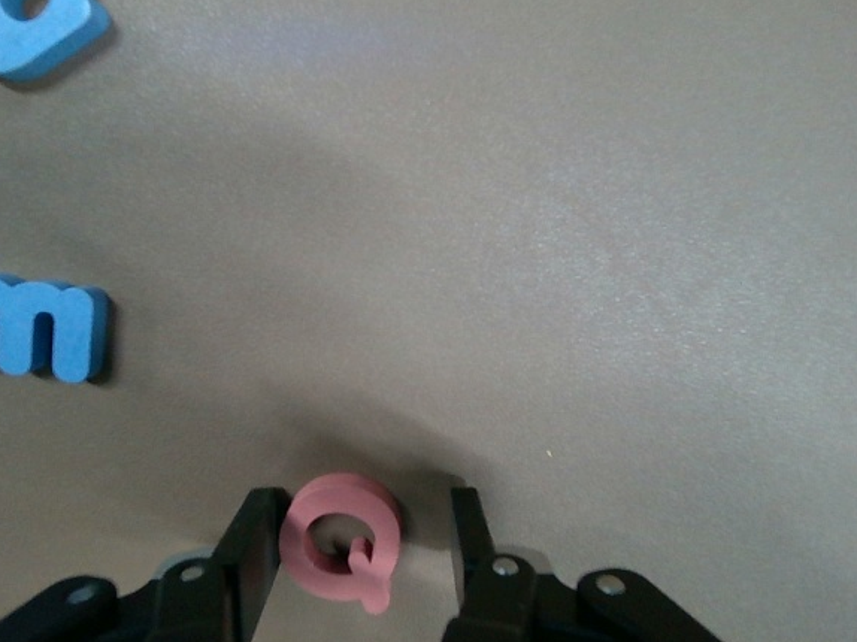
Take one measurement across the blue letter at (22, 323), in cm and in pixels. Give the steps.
Real span ~ 2.3 cm
Opposite edges: (16, 373), (28, 283)
Span in the image = sqrt((28 - 16)**2 + (373 - 283)**2) = 91 px
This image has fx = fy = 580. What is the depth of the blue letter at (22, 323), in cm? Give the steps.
Depth = focal length * real span / span in the image = 580 * 2.3 / 91 = 14.7 cm
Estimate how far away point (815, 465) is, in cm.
15.9
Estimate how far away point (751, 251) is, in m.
0.151
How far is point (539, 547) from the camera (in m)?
0.160
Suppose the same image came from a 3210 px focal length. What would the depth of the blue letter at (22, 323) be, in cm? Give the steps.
Depth = focal length * real span / span in the image = 3210 * 2.3 / 91 = 81.1 cm
